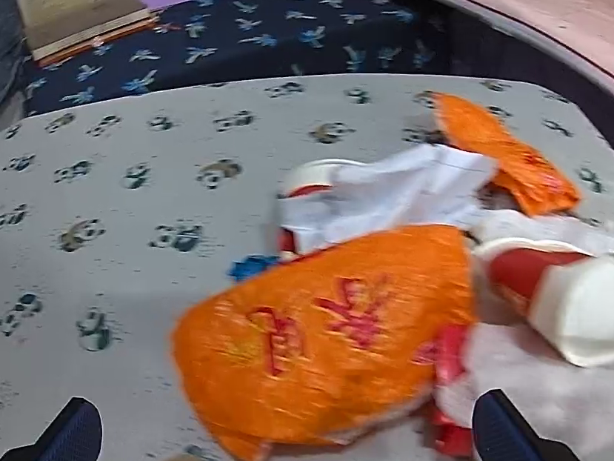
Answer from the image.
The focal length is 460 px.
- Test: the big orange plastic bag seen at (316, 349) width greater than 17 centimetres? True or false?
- False.
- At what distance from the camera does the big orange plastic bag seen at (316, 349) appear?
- Roughly 0.190 metres.
